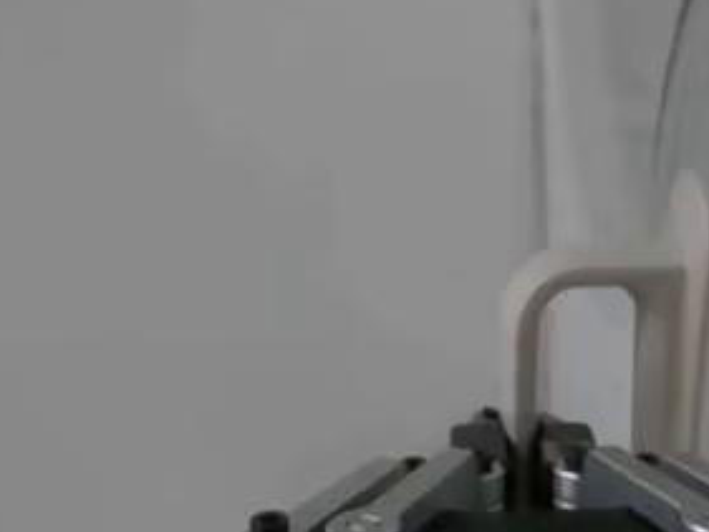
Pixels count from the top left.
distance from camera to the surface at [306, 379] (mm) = 698
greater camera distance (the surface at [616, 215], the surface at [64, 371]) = surface at [64, 371]
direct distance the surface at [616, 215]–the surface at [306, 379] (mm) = 343
